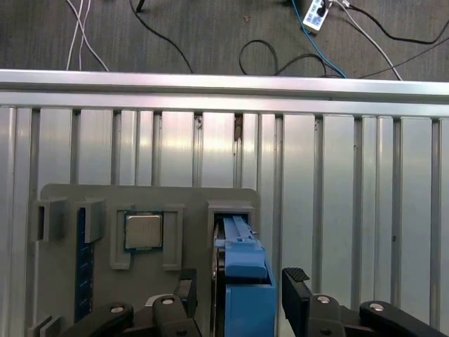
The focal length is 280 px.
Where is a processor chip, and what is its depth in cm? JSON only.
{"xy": [144, 232], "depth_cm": 25.3}
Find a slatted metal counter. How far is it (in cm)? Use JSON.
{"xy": [351, 211], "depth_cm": 27.6}
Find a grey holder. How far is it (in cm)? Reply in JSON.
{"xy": [176, 200], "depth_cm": 26.3}
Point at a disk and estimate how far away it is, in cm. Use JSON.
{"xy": [245, 277], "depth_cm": 11.9}
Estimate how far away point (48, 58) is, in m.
1.13
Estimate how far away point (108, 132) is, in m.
0.27
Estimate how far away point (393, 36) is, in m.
1.15
